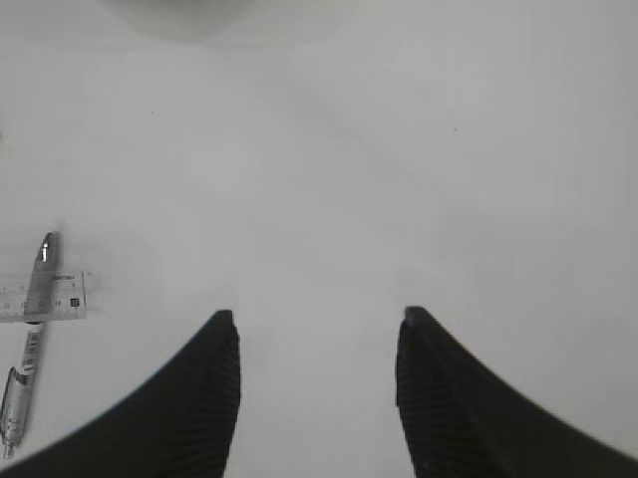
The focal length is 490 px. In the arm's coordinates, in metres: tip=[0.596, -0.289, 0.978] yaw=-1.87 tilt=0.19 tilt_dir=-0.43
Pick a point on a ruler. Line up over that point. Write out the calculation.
Ruler: pixel (70, 291)
Spot straight below the gripper: (302, 190)
Gap right in the image ~ -0.140 m
Gap up in the image ~ -0.057 m
Image right, in the arm's axes = (cos(yaw), sin(yaw)) = (cos(-1.87), sin(-1.87)) = (-0.295, -0.956)
Image up, in the arm's axes = (-sin(yaw), cos(yaw)) = (0.956, -0.295)
Move = gap right * image right + gap up * image up = -0.140 * (-0.295, -0.956) + (-0.057) * (0.956, -0.295) = (-0.013, 0.151) m
Goal = tip + move = (0.596, -0.289) + (-0.013, 0.151) = (0.583, -0.138) m
Distance to move = sqrt((-0.013)**2 + 0.151**2) = 0.152 m
Lined up before the move (within 0.02 m)? 0.152 >= 0.02, so no
